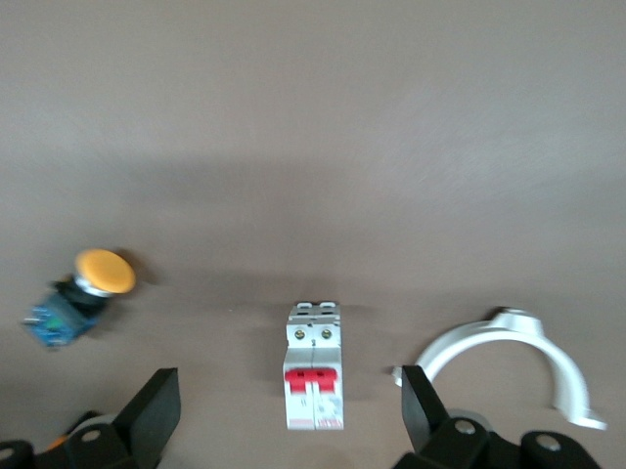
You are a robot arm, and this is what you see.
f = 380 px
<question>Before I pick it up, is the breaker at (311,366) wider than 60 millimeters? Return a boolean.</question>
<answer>False</answer>
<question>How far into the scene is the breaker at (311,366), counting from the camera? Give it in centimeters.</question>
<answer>About 23.2 centimeters.</answer>
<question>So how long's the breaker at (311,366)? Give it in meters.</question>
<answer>About 0.086 meters.</answer>
